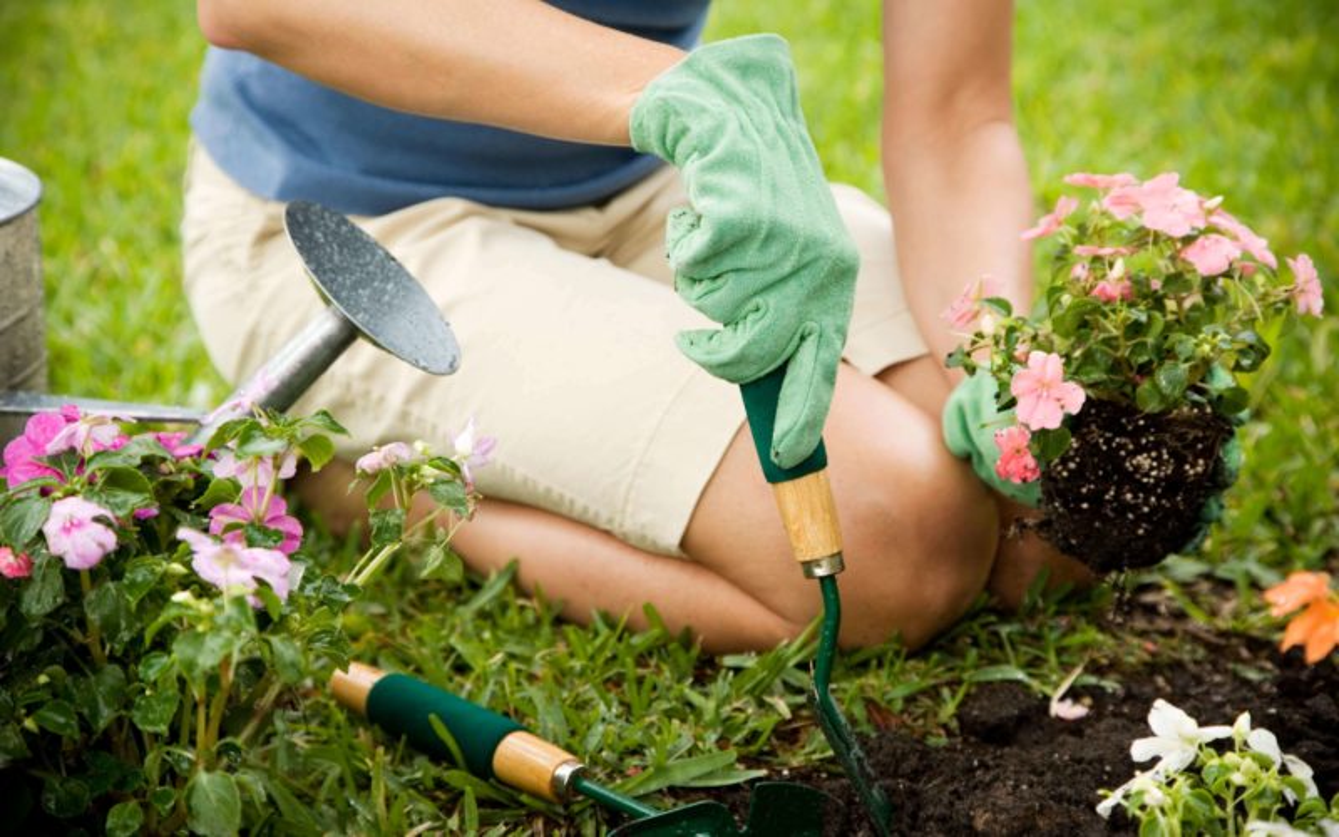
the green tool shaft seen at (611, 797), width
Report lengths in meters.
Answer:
It's about 0.008 m across.
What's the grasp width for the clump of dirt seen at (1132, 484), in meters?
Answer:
Roughly 0.080 m.
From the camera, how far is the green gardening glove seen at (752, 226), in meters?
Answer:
The camera is 0.969 m from the green gardening glove seen at (752, 226).
